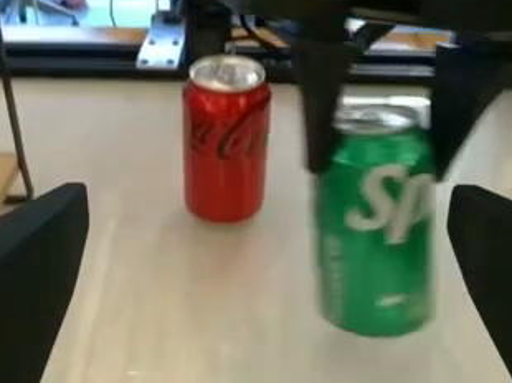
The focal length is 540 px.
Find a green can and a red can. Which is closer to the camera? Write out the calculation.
Green can: pixel (375, 182), depth ≈ 25.1 cm
Red can: pixel (225, 91), depth ≈ 36.8 cm
Comparison: 25.1 < 36.8
Closer: green can
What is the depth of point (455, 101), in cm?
27.6
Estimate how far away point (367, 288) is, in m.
0.269
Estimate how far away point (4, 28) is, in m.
0.772
